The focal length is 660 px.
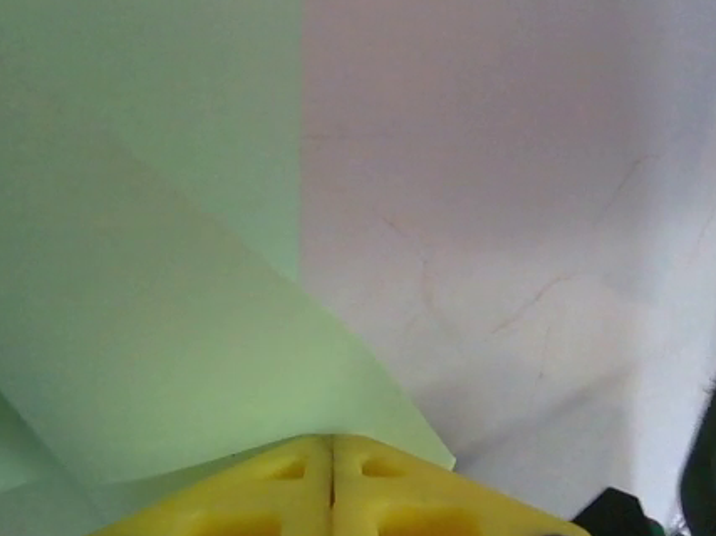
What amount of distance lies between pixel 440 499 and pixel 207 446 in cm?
4.2

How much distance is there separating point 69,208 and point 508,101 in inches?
4.25

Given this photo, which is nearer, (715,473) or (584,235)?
(715,473)

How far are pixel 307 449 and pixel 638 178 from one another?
18.5 centimetres

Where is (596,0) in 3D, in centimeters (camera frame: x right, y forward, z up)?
(6.2, 17.0, 7.0)

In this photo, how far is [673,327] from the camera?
1.059ft

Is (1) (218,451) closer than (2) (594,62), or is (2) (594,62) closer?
(1) (218,451)

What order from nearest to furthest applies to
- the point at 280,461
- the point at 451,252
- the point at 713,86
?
the point at 280,461
the point at 451,252
the point at 713,86

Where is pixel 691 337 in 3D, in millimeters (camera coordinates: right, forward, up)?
(172, 352, -35)

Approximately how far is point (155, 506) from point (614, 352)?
0.236 metres

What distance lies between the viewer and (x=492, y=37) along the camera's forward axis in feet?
0.471

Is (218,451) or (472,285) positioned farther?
(472,285)

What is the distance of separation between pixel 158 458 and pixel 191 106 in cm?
5.4

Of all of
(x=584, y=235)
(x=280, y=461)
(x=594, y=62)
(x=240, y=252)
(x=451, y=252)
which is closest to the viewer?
(x=280, y=461)

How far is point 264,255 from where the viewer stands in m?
0.116

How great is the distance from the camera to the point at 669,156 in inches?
9.69

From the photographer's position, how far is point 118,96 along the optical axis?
0.087m

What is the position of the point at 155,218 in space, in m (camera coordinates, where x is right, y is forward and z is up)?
(-0.030, 0.096, 0.007)

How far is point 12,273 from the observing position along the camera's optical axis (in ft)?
0.271

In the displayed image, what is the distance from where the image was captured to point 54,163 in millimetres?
82

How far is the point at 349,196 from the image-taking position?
0.128 meters

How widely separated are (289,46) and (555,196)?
110 mm

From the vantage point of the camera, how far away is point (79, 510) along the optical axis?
0.106m
